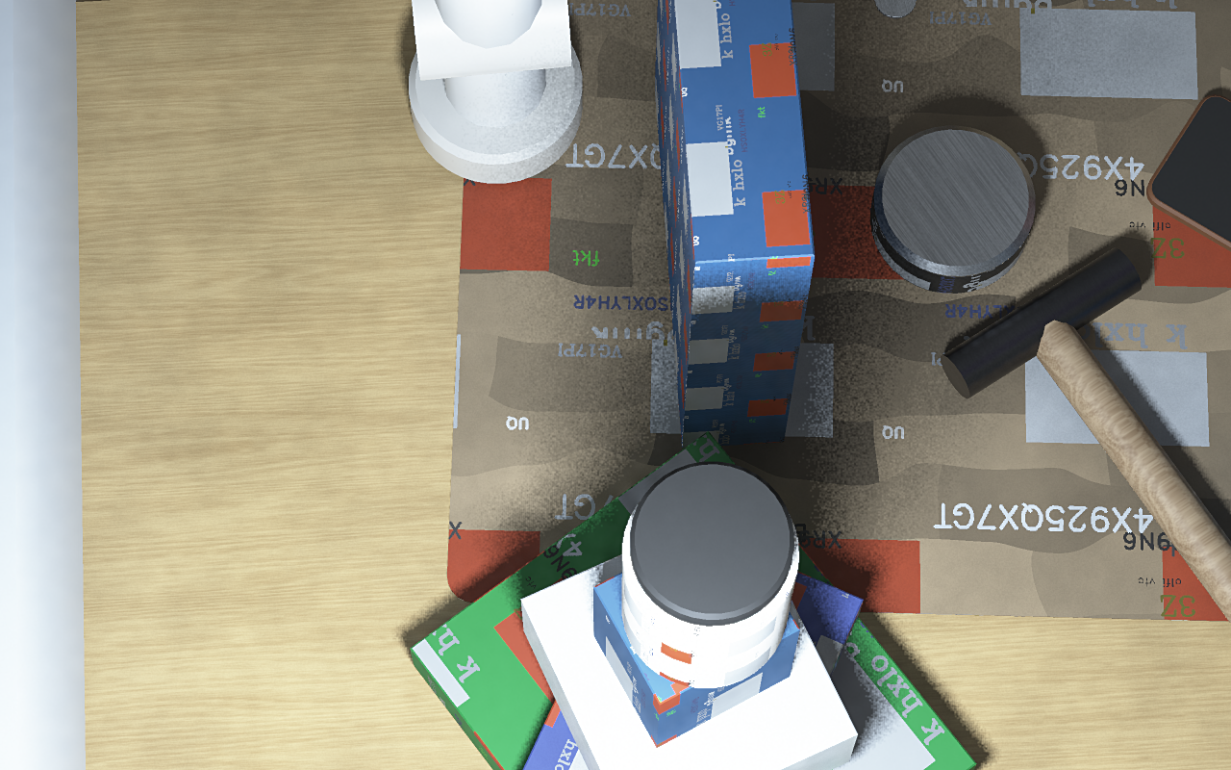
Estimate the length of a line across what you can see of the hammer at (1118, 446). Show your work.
Physical size ~ 19.1 cm
Opposite edges: (1028, 301), (1224, 615)
Size in the image = sqrt((1224 - 1028)**2 + (615 - 301)**2) = 370 px
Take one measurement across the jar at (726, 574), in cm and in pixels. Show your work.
Physical size ~ 7.2 cm
Opposite edges: (623, 572), (796, 576)
Size in the image = sqrt((796 - 623)**2 + (576 - 572)**2) = 173 px
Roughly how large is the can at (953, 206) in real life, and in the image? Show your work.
Physical size ~ 8.9 cm
Opposite edges: (936, 292), (969, 127)
Size in the image = sqrt((969 - 936)**2 + (292 - 127)**2) = 168 px
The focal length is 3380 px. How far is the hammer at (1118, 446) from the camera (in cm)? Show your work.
Distance = focal length * physical size / size in the image = 3380 * 19.1 / 370 = 174.5 cm
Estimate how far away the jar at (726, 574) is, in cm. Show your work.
Distance = focal length * physical size / size in the image = 3380 * 7.2 / 173 = 140.7 cm
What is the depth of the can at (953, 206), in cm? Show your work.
Distance = focal length * physical size / size in the image = 3380 * 8.9 / 168 = 179.1 cm
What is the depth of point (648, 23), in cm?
184.1
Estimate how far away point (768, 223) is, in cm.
150.9
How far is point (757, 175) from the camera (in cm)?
151.6
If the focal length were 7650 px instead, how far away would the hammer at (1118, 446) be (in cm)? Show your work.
Distance = focal length * physical size / size in the image = 7650 * 19.1 / 370 = 394.9 cm
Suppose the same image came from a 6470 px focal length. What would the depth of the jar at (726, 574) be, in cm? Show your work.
Distance = focal length * physical size / size in the image = 6470 * 7.2 / 173 = 269.3 cm
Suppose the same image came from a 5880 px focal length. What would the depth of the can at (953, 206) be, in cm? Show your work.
Distance = focal length * physical size / size in the image = 5880 * 8.9 / 168 = 311.5 cm
